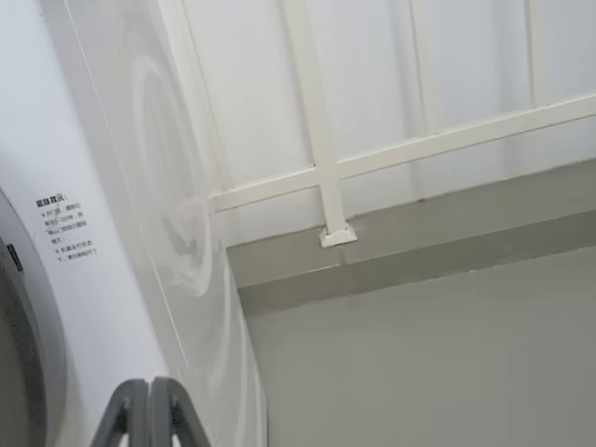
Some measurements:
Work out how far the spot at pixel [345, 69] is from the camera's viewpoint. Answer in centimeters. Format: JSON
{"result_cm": 117.6}

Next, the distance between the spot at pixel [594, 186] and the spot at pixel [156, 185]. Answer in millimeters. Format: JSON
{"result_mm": 941}

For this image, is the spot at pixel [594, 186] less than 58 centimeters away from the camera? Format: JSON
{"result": false}

